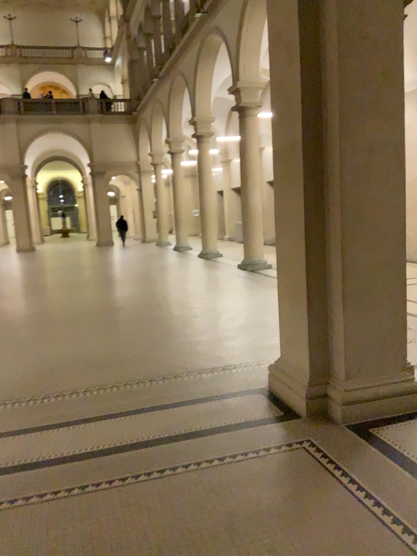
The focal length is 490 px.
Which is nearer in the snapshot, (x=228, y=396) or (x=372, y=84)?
(x=372, y=84)

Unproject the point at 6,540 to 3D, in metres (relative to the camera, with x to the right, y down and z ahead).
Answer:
(-1.02, 1.32, 2.49)

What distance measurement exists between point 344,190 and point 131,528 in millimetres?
2560

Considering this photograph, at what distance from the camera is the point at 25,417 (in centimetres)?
406

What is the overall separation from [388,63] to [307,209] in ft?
3.80

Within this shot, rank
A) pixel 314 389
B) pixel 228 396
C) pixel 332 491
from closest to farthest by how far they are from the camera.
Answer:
pixel 332 491 < pixel 314 389 < pixel 228 396

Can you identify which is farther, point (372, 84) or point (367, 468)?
point (372, 84)

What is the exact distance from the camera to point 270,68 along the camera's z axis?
149 inches

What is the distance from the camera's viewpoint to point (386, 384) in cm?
376

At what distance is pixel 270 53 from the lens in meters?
3.75

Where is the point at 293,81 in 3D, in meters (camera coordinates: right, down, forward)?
(0.64, -1.48, 3.70)

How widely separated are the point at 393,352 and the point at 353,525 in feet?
5.39

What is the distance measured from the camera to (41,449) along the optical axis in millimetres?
3483

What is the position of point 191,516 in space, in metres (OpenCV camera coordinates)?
(-0.09, 1.26, 2.62)

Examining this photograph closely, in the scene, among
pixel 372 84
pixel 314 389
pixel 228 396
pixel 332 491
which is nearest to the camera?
pixel 332 491

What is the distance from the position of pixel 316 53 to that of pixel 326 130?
1.79ft

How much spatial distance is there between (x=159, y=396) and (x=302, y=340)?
1375 mm

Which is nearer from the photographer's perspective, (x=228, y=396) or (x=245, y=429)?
(x=245, y=429)

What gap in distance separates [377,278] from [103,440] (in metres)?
2.34

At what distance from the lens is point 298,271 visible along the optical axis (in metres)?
3.91

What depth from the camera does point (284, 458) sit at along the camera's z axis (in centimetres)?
317

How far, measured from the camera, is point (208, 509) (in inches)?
105

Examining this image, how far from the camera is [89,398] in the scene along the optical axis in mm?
4389
